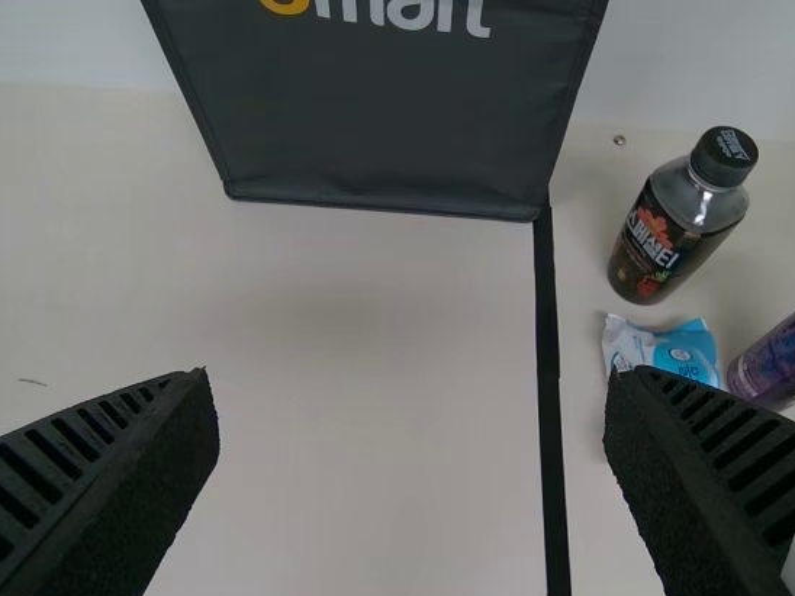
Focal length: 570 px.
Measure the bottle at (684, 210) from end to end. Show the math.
Real size ≈ 16.0 cm
Endpoints: (612, 283), (754, 141)
Size in the image = sqrt((754 - 612)^2 + (283 - 141)^2) = 201 px
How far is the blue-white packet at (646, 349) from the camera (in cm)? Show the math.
Real size ≈ 8.6 cm
Endpoints: (602, 348), (715, 352)
Size in the image = sqrt((715 - 602)^2 + (352 - 348)^2) = 113 px
Depth = focal length * real size / size in the image = 570 * 8.6 / 113 = 43.4 cm
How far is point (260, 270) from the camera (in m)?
0.490
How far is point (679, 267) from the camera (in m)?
0.445
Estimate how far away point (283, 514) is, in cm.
41.0
